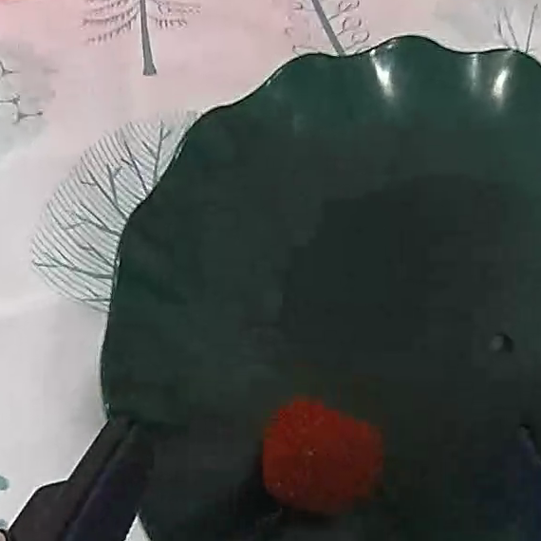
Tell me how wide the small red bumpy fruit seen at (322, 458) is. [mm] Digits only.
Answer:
32
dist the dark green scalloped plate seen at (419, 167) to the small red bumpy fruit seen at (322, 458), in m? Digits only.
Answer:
0.117
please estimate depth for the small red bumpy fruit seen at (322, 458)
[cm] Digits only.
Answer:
14.5
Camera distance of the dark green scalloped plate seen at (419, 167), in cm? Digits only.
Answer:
21.3
